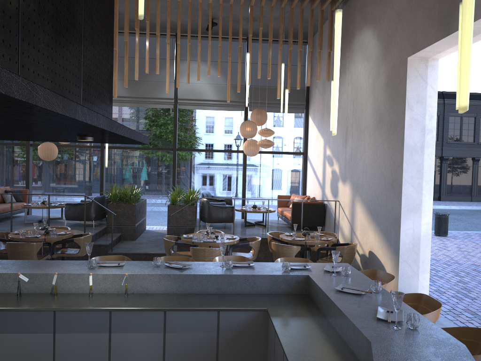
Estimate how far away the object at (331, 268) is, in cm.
413.4
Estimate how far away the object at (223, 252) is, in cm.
416.9
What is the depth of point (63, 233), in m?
7.718
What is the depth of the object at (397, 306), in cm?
266.4
